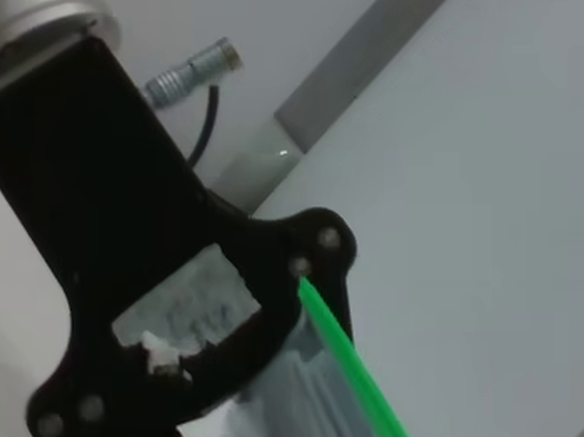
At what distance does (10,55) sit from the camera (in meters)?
0.211

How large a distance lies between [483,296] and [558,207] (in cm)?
6.8

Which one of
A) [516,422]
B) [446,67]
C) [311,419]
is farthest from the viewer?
[446,67]

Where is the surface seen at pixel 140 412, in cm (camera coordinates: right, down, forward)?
(-3.0, 3.9, 20.2)

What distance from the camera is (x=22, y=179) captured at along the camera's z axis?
0.686 ft

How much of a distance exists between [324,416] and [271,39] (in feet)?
2.203

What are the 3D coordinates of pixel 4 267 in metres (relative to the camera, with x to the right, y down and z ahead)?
(-0.107, 0.018, 0.374)

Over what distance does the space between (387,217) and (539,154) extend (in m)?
0.121

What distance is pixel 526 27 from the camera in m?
0.702

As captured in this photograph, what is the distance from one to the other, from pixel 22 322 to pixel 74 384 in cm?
16.2

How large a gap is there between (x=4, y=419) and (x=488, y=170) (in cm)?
42.1

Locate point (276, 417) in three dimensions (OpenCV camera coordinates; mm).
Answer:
(-3, 40, 205)

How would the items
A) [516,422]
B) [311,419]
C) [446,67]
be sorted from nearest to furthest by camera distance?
[311,419] → [516,422] → [446,67]

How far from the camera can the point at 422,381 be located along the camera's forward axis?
0.605 metres

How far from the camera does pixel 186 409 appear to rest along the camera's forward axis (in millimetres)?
202

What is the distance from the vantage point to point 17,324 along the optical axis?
0.351m

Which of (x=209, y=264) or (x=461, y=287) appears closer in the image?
(x=209, y=264)

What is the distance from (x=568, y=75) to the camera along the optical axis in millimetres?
646

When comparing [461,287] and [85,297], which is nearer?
[85,297]

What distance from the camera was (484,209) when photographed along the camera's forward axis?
64.1cm

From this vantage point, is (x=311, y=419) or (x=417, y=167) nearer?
(x=311, y=419)

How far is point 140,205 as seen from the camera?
20.7cm

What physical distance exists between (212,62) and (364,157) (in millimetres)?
550
